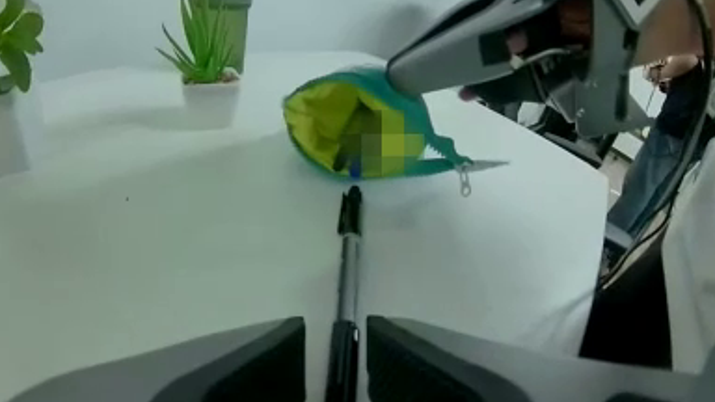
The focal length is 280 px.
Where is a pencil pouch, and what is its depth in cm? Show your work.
Pixel: (362, 127)
Endpoints: (379, 65), (386, 177)
Span in the image = √((386 - 379)² + (177 - 65)²) = 112 px
True span ≈ 8.3 cm
Distance = focal length × true span / span in the image = 280 × 8.3 / 112 = 20.8 cm
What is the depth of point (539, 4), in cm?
10.1
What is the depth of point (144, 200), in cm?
16.4
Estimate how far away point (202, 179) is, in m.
0.190
